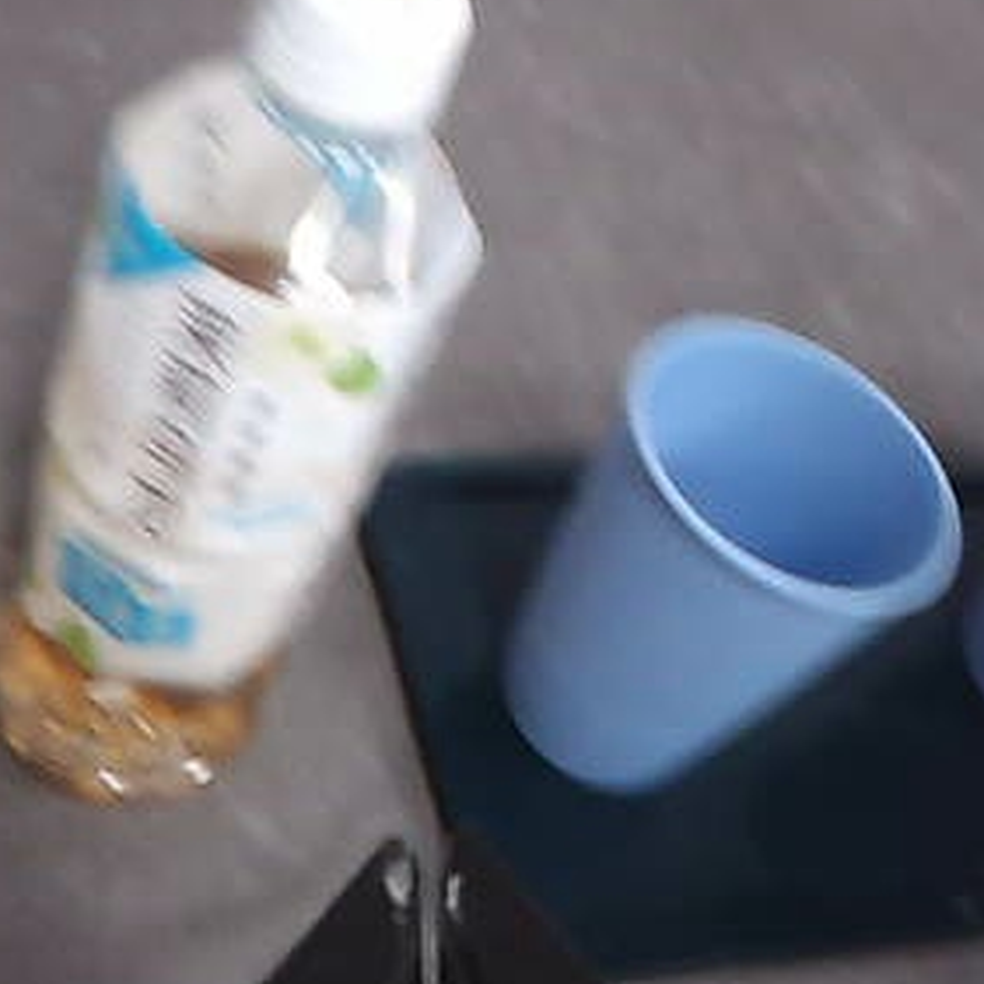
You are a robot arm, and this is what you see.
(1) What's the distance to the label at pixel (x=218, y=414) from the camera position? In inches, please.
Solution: 10.5in
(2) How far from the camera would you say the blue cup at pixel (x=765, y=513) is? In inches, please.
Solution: 16.1in
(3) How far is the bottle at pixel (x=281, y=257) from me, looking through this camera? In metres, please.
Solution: 0.252m
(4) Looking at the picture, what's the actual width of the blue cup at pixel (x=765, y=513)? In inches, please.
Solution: 2.9in
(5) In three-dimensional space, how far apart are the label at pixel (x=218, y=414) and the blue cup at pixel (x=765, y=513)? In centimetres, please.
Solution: 18.7cm
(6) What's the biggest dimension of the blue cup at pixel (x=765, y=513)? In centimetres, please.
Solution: 12.1cm
